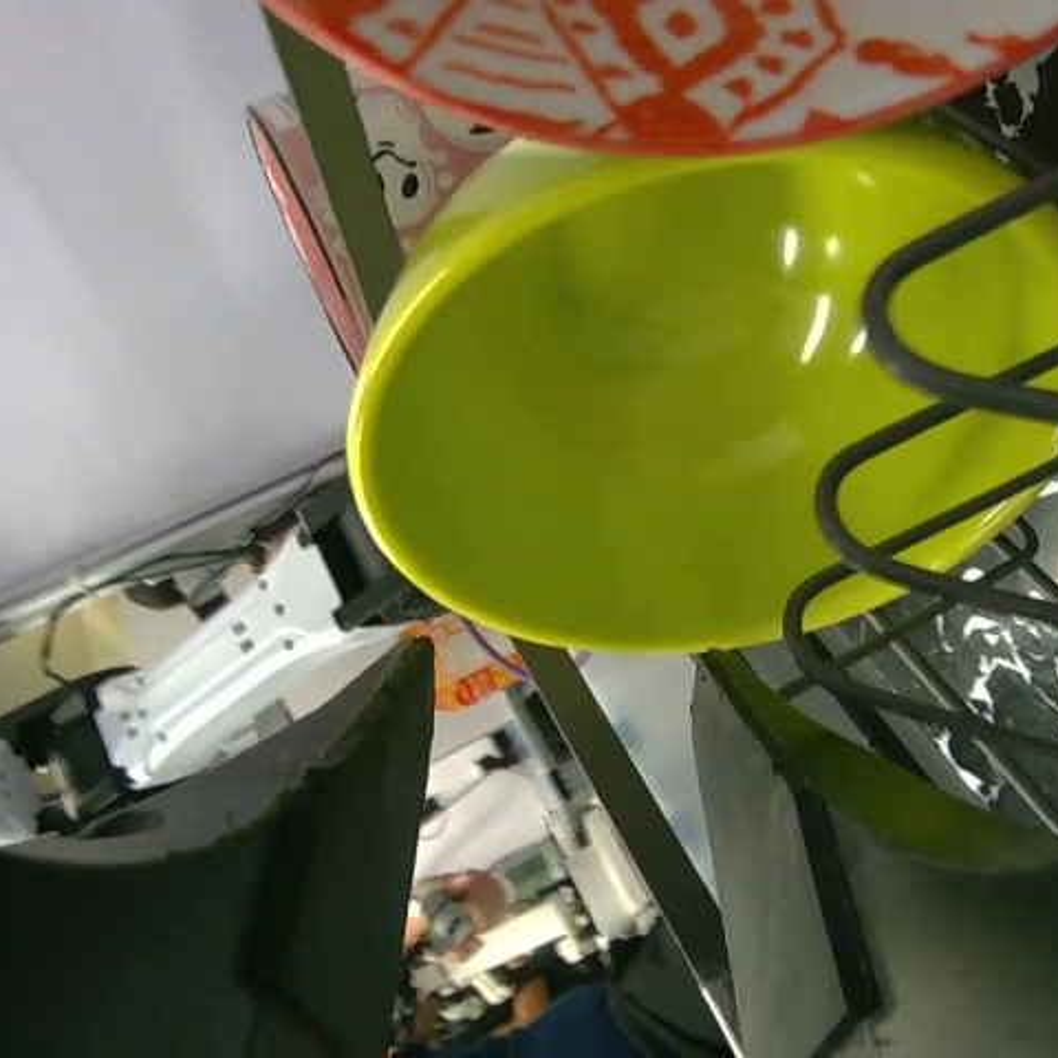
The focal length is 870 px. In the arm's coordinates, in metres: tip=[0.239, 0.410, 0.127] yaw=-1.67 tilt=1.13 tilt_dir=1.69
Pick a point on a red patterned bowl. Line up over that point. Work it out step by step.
Red patterned bowl: at (605, 76)
Going straight down, the gripper lands at: (804, 536)
Gap right in the picture ~ -0.016 m
Gap up in the picture ~ 0.092 m
Picture right, in the arm's axes = (cos(yaw), sin(yaw)) = (cos(-1.67), sin(-1.67)) = (-0.099, -0.995)
Picture up, in the arm's axes = (-sin(yaw), cos(yaw)) = (0.995, -0.099)
Move = gap right * picture right + gap up * picture up = -0.016 * (-0.099, -0.995) + 0.092 * (0.995, -0.099) = (0.093, 0.007) m
Target = tip + move = (0.239, 0.410) + (0.093, 0.007) = (0.332, 0.417) m
Distance to move = sqrt(0.093**2 + 0.007**2) = 0.093 m
Lined up before the move (within 0.02 m)? 0.093 >= 0.02, so no
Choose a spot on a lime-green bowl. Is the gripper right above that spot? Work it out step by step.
Lime-green bowl: at (618, 373)
Going straight down, the gripper lands at: (804, 536)
Gap right in the picture ~ -0.039 m
Gap up in the picture ~ 0.015 m
Picture right, in the arm's axes = (cos(yaw), sin(yaw)) = (cos(-1.67), sin(-1.67)) = (-0.099, -0.995)
Picture up, in the arm's axes = (-sin(yaw), cos(yaw)) = (0.995, -0.099)
Move = gap right * picture right + gap up * picture up = -0.039 * (-0.099, -0.995) + 0.015 * (0.995, -0.099) = (0.019, 0.037) m
Target = tip + move = (0.239, 0.410) + (0.019, 0.037) = (0.258, 0.447) m
Distance to move = sqrt(0.019**2 + 0.037**2) = 0.042 m
Lined up (within 0.02 m)? 0.042 >= 0.02, so no
